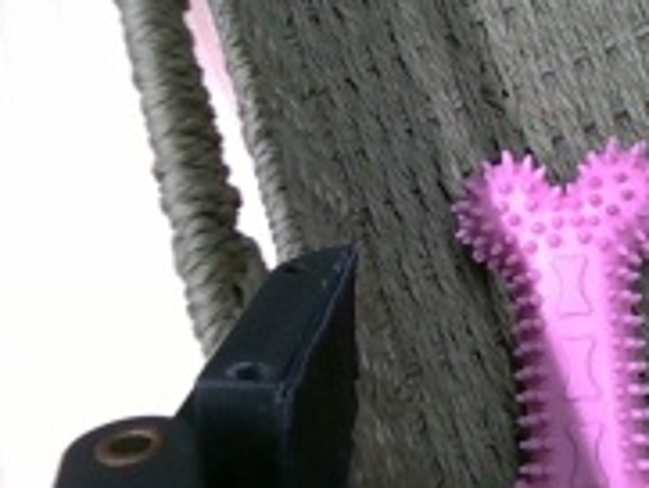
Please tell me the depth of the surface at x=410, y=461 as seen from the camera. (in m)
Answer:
0.206 meters
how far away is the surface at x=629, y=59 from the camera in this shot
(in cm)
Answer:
22.2 centimeters
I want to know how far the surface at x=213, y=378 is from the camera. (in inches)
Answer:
2.9 inches
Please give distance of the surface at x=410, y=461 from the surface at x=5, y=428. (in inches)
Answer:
5.6 inches
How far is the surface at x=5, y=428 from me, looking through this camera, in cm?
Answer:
27.4 centimeters
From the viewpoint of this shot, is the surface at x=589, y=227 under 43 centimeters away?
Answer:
yes
